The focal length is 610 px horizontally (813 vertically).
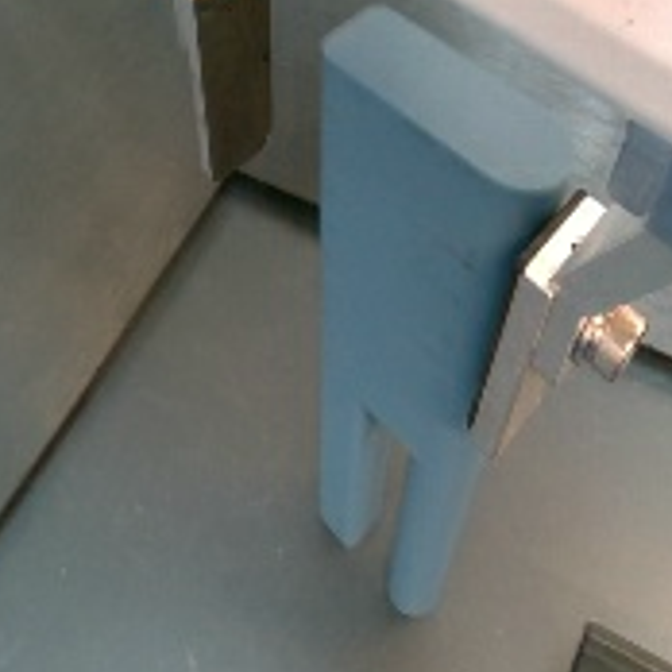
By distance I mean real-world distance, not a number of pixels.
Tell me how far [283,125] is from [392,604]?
0.626 feet

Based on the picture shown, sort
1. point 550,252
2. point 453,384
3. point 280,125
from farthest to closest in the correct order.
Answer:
point 280,125, point 453,384, point 550,252

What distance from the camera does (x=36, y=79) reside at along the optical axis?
0.258 m

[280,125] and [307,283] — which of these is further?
[280,125]

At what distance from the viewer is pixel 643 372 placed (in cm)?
27.8

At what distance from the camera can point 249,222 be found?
0.320 meters

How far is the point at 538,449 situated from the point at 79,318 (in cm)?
20.2

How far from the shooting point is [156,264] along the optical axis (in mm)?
290

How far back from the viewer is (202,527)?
235 mm

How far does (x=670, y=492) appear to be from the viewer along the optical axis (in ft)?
0.814

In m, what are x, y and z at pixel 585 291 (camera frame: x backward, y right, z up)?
(-0.101, 0.041, 0.005)

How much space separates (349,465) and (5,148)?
0.569 feet

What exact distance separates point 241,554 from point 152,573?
3.4 cm

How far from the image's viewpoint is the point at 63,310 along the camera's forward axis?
0.837ft

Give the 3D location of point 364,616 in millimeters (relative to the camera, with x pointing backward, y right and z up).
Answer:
(-220, 11, -78)

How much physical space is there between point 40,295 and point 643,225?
0.760ft

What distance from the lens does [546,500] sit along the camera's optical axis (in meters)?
0.245

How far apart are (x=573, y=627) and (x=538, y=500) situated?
40mm

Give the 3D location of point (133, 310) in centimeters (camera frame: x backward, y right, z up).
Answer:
(-27.9, -9.5, 0.9)

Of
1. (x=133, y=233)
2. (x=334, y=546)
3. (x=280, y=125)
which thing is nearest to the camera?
(x=334, y=546)

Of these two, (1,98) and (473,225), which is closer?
(473,225)

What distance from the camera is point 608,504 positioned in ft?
0.804
